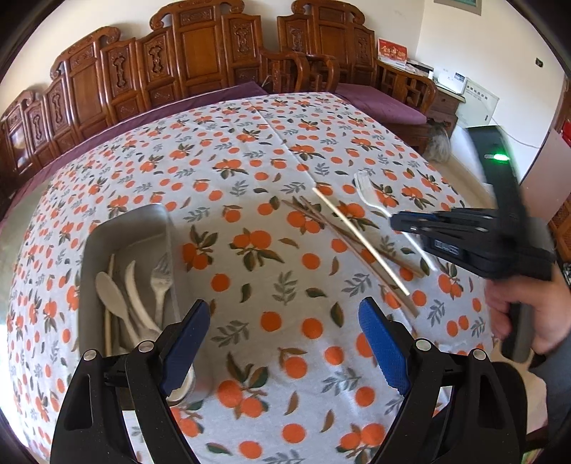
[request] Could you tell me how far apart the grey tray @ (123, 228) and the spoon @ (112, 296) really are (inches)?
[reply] roughly 3.4 inches
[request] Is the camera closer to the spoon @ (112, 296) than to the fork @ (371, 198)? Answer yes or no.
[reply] yes
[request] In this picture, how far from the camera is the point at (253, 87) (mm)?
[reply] roughly 920 millimeters
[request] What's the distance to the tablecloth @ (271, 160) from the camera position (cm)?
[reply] roughly 35.0 centimeters
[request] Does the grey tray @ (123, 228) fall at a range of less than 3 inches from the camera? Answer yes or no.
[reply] no
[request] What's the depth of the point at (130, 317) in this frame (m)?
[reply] roughly 0.178 meters
